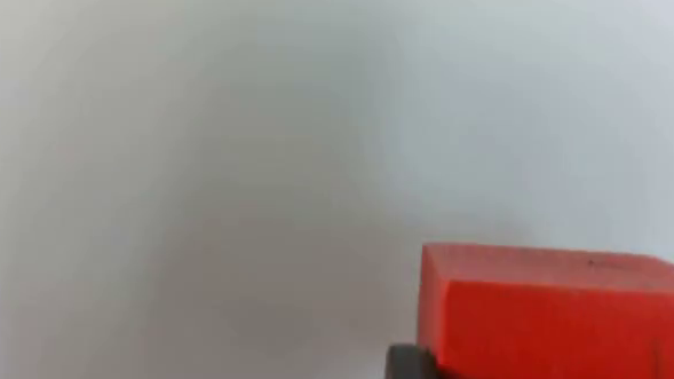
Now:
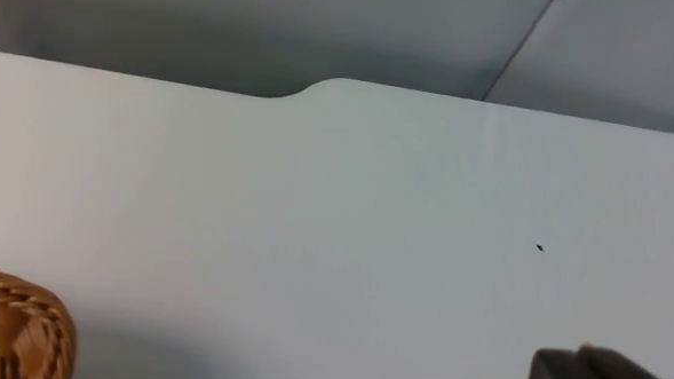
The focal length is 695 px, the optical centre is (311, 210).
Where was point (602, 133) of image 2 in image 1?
out of view
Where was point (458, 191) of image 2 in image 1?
out of view
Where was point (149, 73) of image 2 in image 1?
out of view
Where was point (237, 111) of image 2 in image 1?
out of view
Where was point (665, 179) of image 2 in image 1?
out of view
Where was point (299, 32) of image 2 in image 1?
out of view
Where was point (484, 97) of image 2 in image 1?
out of view
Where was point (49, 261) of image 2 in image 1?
out of view
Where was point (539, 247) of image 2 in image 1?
out of view
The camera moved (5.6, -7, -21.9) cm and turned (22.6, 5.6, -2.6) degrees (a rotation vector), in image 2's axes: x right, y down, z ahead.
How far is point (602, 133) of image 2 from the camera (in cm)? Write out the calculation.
Match in image 1: out of view, so can't triangulate
Depth by eye ≈ 54.9 cm
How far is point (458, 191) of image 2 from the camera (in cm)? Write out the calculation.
Match in image 1: out of view, so can't triangulate
Depth by eye ≈ 50.8 cm
